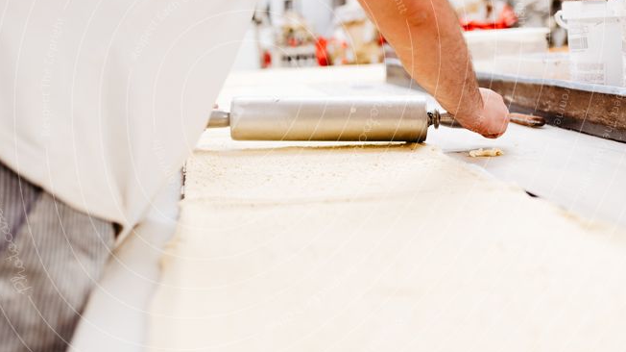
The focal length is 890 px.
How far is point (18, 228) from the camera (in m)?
0.894
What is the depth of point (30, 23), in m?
0.899
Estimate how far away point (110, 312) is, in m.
0.893
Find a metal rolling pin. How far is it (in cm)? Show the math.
Pixel: (337, 117)
Edge pixels: (210, 117), (541, 120)
Span in pixels = √((541 − 210)² + (120 − 117)²) = 331 px
Physical span ≈ 46.0 cm
Depth = focal length × physical span ÷ span in pixels = 890 × 46.0 ÷ 331 = 123.7 cm
